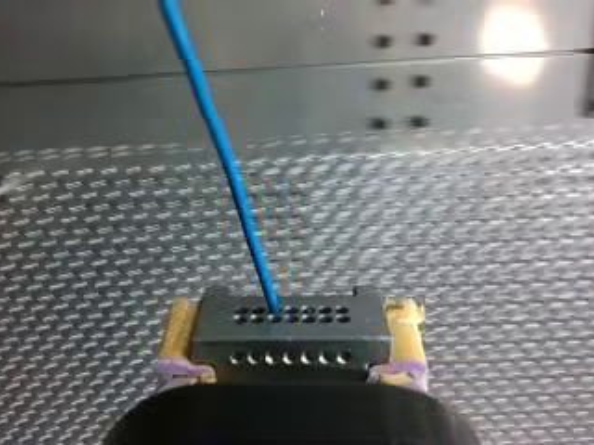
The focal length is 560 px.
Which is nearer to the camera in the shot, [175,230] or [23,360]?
[175,230]

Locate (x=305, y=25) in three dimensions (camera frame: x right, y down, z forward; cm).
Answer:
(0.6, -14.7, 42.1)

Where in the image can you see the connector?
[290, 338]

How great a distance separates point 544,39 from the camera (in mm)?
426

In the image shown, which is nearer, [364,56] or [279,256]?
[364,56]

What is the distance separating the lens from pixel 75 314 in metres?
0.50

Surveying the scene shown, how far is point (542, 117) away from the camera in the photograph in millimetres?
445

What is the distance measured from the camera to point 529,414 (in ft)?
1.77

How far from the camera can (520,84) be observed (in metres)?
0.44

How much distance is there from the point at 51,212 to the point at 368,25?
29.7cm

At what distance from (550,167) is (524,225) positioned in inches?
2.01

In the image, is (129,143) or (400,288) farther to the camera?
(400,288)

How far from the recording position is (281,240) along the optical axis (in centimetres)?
47.8

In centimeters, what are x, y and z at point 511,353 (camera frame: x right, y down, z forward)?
(19.7, 12.1, 51.7)

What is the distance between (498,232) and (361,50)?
19.1 centimetres

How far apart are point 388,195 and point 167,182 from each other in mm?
183

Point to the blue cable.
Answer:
(216, 139)

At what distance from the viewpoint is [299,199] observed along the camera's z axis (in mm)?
466

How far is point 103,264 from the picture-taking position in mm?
483
